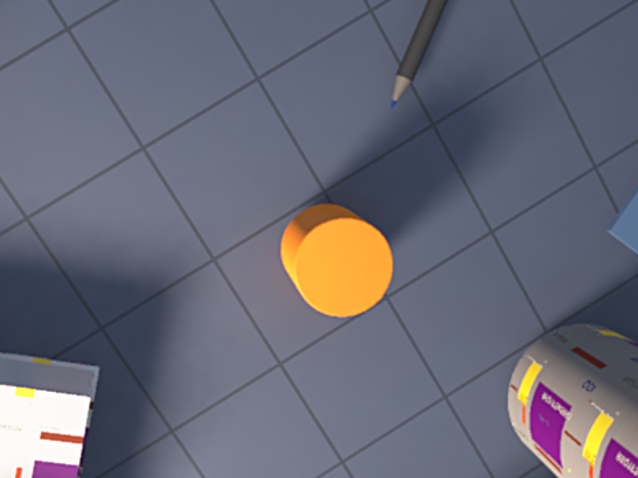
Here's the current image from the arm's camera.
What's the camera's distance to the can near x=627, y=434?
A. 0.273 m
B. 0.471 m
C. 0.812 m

A.

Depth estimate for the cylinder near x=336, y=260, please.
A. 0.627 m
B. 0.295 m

B.

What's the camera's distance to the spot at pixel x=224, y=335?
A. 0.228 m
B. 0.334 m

B.

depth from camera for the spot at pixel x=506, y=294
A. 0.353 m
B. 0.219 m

A.

